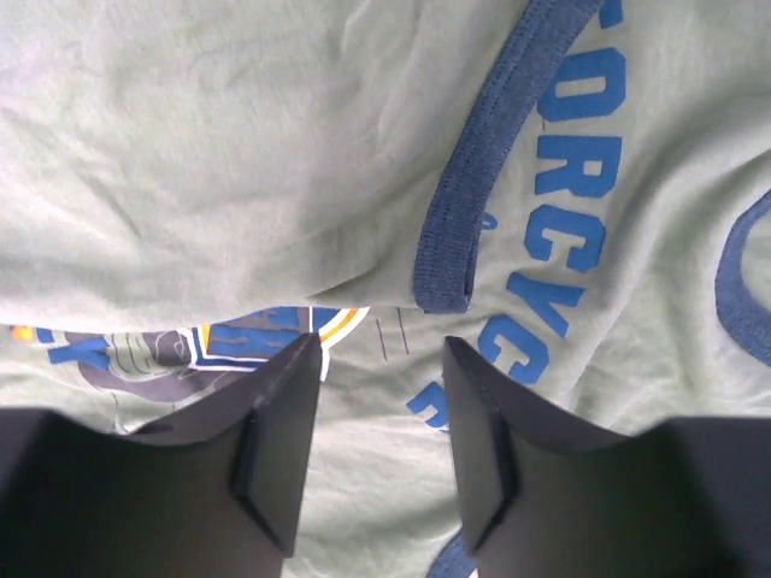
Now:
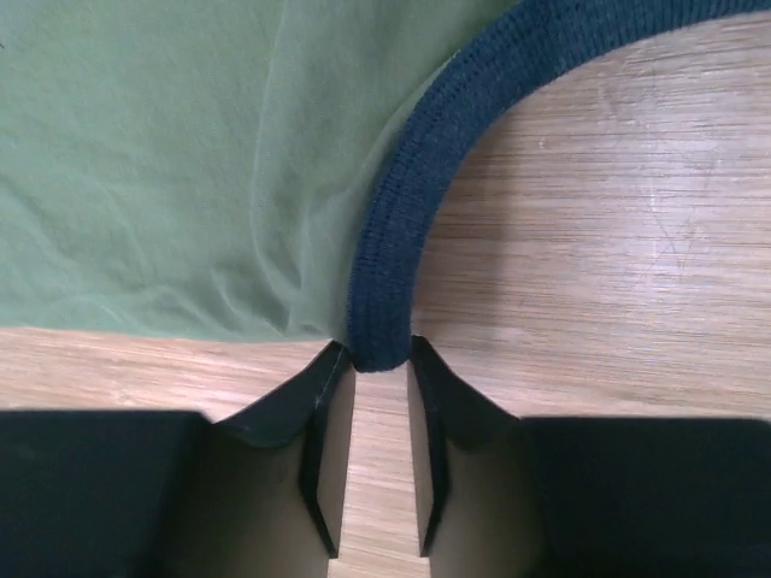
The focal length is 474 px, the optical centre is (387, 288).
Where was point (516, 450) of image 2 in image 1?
on the gripper
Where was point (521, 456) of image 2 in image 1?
on the gripper
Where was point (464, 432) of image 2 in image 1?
on the gripper
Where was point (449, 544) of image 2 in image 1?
on the gripper
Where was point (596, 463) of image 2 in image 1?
on the gripper
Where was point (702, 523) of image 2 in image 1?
on the gripper
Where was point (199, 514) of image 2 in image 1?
on the gripper
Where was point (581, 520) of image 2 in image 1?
on the gripper
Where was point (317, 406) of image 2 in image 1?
on the gripper
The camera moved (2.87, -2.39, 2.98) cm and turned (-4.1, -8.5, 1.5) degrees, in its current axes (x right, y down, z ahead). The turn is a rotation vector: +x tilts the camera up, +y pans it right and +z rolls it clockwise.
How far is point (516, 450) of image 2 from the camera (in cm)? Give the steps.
Match in image 1: it moves with the camera, so can't triangulate
Depth by eye ≈ 4.2 cm
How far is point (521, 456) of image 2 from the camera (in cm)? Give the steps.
Match in image 1: it moves with the camera, so can't triangulate
Depth by eye ≈ 4.1 cm
